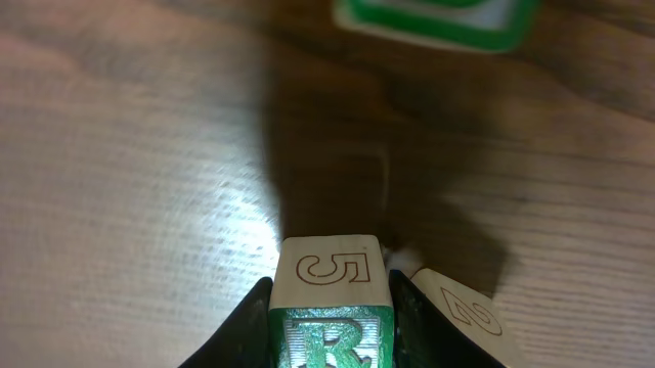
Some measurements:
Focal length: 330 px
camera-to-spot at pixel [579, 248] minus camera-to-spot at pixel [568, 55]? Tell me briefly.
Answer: Depth difference is 2.2 centimeters.
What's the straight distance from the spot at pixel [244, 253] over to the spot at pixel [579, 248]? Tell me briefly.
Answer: Around 10.6 centimeters.
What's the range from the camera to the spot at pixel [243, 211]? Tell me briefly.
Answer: The depth is 10.1 centimeters.
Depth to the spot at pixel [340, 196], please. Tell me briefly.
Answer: 9.9 centimeters from the camera.
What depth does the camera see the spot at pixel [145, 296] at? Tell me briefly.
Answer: Close to 11.6 centimeters.
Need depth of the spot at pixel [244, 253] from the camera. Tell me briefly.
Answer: That's 10.7 centimeters.
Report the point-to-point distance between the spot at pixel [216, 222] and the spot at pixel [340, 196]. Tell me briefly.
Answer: Estimated: 3.9 centimeters.
